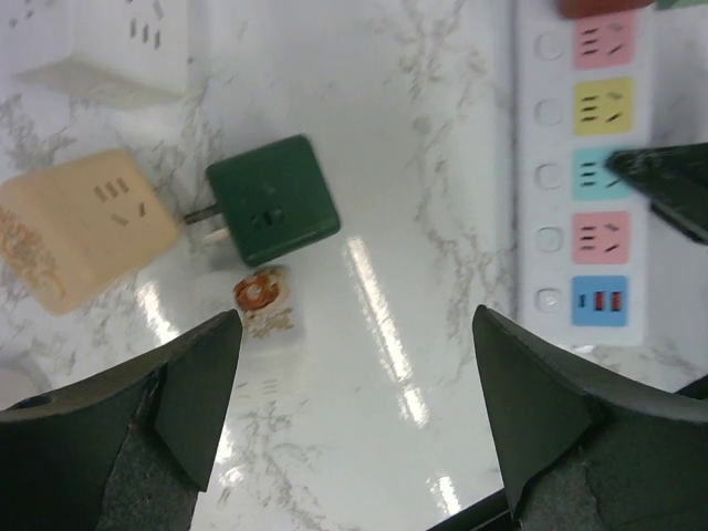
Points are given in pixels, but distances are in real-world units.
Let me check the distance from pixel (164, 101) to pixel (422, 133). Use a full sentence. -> The direct distance between pixel (164, 101) and pixel (422, 133) works out to 0.164 m.
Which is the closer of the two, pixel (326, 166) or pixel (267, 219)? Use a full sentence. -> Of the two, pixel (326, 166) and pixel (267, 219), the one nearest the camera is pixel (267, 219).
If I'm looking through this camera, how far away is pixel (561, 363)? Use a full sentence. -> Pixel (561, 363) sits 0.097 m from the camera.
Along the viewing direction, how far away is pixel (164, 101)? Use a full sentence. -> The image puts pixel (164, 101) at a depth of 0.252 m.
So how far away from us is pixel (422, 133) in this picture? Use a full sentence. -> Relative to the camera, pixel (422, 133) sits at a depth of 0.299 m.
